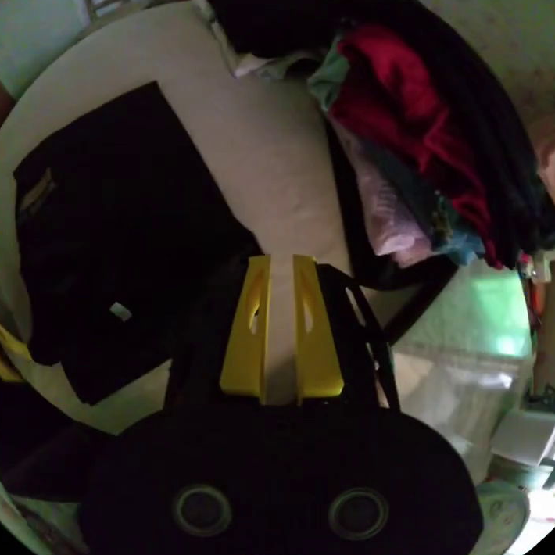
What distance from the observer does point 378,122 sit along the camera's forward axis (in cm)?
16.5

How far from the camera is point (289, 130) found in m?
0.33

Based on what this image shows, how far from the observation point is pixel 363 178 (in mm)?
301

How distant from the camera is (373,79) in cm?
15.0

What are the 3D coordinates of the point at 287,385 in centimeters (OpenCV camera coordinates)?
(1.3, 15.5, 29.4)

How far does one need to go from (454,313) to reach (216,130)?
50.4 cm

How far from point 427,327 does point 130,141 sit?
0.56 meters

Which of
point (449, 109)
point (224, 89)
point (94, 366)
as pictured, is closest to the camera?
point (449, 109)

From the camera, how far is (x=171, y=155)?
0.29 m

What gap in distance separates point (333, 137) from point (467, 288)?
0.36 m

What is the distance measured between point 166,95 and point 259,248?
14.12 inches

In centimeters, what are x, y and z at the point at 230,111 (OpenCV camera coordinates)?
(-8.6, -29.6, 31.8)

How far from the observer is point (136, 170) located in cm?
27.4

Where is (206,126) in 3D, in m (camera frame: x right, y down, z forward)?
(-0.123, -0.257, 0.308)

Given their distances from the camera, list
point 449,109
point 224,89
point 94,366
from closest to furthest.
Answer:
1. point 449,109
2. point 94,366
3. point 224,89

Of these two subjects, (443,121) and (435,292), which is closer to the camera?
(443,121)

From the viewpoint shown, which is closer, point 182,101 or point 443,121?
point 443,121

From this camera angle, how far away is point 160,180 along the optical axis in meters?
0.28

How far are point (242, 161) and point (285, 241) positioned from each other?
0.15m

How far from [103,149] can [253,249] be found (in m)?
0.32

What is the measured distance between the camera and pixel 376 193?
0.29m

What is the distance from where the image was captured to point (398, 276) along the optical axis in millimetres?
312
